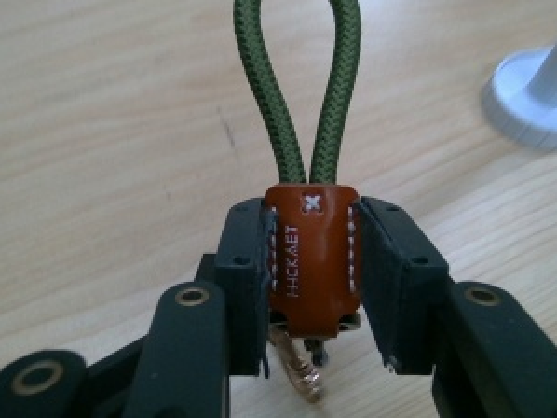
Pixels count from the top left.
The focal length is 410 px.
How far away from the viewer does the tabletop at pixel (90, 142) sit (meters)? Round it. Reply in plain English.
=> Looks like 0.23 meters.
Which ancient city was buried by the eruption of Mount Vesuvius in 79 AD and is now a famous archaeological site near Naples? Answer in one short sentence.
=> The city was Pompeii.
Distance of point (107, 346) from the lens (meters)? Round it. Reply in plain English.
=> Point (107, 346) sits about 0.18 meters away.
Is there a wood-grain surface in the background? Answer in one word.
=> Yes
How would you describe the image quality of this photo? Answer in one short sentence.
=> The photo is a little soft and grainy, but the main objects are clear enough to make out.
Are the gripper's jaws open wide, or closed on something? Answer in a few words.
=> Closed on something
